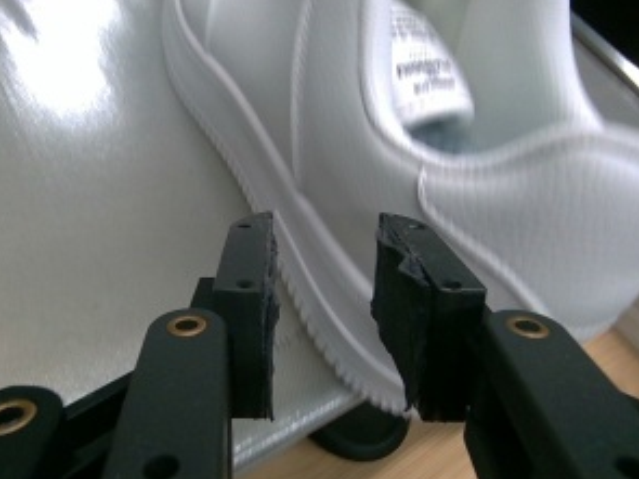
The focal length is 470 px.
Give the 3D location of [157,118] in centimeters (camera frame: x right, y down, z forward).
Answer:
(-7.2, -5.4, 20.5)

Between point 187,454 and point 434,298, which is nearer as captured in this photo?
point 187,454

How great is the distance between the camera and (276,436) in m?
0.15

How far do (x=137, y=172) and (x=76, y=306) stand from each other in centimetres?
6.2

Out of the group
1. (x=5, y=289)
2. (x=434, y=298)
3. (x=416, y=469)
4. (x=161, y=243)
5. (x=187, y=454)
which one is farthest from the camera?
(x=416, y=469)

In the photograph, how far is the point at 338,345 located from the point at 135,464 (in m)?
0.12

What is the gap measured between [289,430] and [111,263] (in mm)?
84

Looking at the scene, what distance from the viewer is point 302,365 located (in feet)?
0.54

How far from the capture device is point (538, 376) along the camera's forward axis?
0.213 feet

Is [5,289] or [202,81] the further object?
[202,81]

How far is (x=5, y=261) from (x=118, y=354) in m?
0.05

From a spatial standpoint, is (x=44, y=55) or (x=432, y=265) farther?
(x=44, y=55)

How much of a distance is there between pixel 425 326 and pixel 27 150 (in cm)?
16.8

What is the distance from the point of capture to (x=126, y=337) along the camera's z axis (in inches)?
5.88

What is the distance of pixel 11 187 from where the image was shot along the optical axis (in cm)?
16.3

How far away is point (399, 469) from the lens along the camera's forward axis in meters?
0.35

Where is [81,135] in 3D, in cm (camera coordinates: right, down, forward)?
(-9.8, -4.3, 18.6)

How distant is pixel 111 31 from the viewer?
22.2 cm

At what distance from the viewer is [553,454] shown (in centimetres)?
5.5

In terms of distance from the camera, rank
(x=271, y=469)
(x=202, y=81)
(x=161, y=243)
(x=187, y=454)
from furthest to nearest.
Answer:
(x=271, y=469) > (x=202, y=81) > (x=161, y=243) > (x=187, y=454)

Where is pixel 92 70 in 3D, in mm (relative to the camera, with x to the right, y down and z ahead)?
(-103, -77, 205)

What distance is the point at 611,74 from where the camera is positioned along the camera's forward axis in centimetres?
37.2

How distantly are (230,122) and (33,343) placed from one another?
108mm
